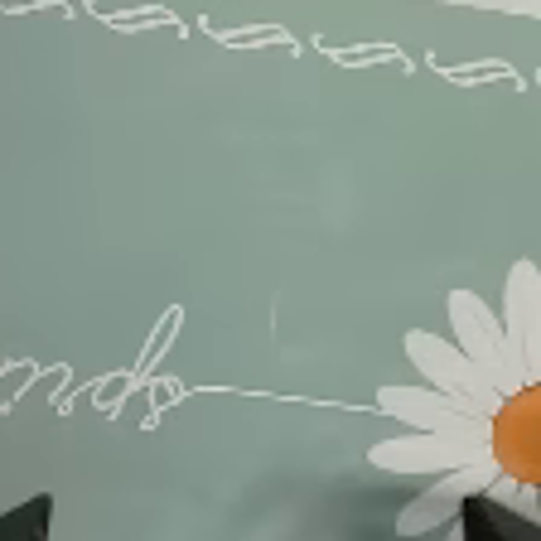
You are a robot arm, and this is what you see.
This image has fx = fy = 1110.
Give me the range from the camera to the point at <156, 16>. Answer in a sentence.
The range from the camera to the point at <156, 16> is 14.3 inches.
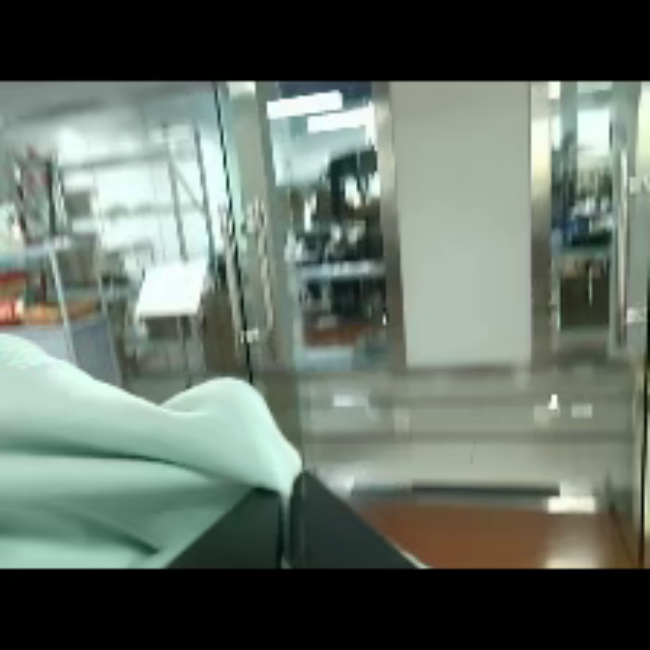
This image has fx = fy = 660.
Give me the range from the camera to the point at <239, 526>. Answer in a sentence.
The range from the camera to the point at <239, 526> is 6.0 inches.
